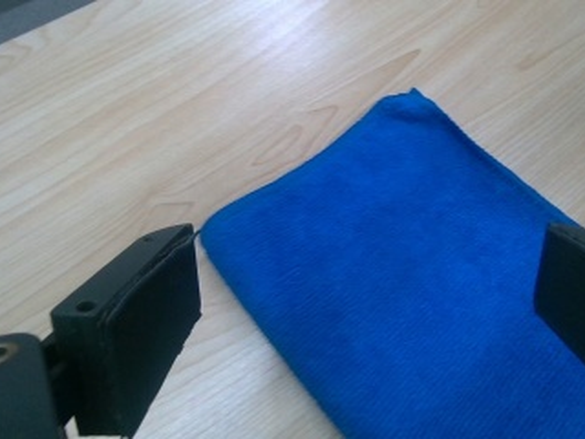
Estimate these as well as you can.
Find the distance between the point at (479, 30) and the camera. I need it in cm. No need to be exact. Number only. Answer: 25
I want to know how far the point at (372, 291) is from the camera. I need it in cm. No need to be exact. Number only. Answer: 18
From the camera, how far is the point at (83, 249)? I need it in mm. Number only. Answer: 203
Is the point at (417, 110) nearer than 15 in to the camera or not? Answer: Yes.
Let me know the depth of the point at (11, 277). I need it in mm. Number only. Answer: 199
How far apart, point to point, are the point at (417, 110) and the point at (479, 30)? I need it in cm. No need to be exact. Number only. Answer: 10
